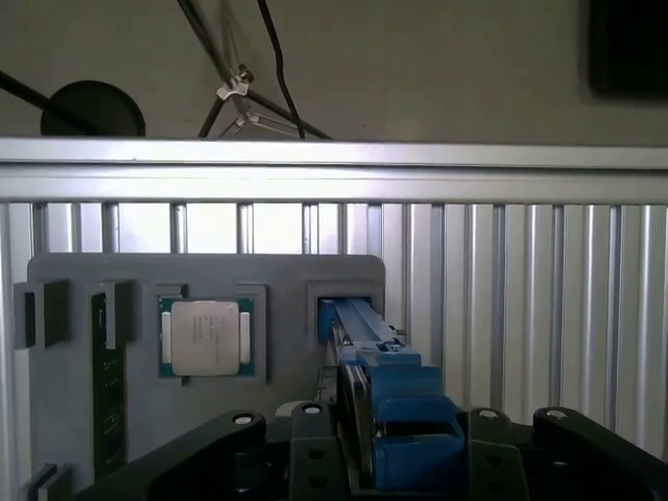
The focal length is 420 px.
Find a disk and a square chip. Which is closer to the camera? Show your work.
Disk: pixel (389, 386), depth ~ 11.2 cm
Square chip: pixel (205, 335), depth ~ 22.8 cm
Comparison: 11.2 < 22.8
Closer: disk
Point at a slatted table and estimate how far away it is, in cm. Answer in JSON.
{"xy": [522, 271], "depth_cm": 26.9}
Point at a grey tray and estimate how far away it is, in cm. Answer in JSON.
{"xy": [283, 278], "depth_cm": 24.3}
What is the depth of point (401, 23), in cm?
108.3
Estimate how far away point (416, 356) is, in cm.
12.6
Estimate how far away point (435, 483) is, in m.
0.096
